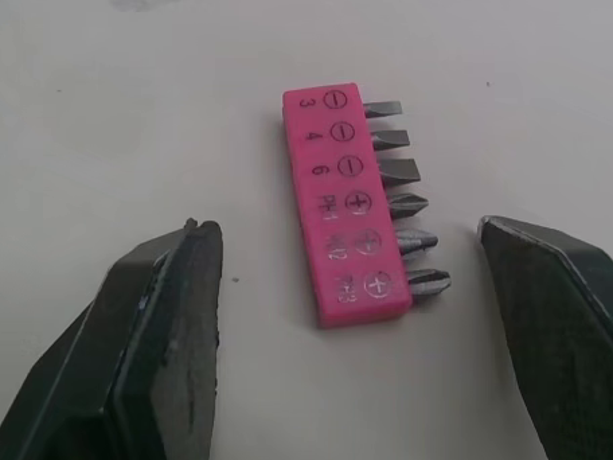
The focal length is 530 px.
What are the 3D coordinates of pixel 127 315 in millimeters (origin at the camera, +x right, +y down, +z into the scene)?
(-21, 10, 63)

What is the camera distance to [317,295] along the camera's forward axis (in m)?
0.090

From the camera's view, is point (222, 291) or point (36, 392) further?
point (222, 291)

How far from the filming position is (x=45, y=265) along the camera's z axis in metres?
0.099

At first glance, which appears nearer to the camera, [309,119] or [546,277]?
[546,277]

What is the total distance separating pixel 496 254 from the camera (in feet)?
0.302

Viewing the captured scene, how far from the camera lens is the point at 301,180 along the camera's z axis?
0.097 meters

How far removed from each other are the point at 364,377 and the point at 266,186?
40 millimetres

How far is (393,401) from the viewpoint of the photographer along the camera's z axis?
90 millimetres

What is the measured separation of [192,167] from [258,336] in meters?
0.037

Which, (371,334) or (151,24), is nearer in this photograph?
(371,334)

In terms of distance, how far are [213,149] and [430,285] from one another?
0.167ft

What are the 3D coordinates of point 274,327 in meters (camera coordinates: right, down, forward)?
(-0.006, 0.017, 0.094)

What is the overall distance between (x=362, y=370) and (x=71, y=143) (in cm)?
7.5

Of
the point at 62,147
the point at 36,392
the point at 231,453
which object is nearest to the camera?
the point at 36,392

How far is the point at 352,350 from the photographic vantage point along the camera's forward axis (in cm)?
9.3

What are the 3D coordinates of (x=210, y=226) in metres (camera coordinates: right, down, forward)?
(-0.018, -0.001, 0.097)

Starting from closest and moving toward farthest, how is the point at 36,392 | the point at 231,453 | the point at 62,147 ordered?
the point at 36,392
the point at 231,453
the point at 62,147

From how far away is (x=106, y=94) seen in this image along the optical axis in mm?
116

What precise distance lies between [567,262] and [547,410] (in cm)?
2.1

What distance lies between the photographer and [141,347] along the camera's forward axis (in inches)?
2.39

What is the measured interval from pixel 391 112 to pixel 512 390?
2.23 inches

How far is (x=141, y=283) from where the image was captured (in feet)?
0.221
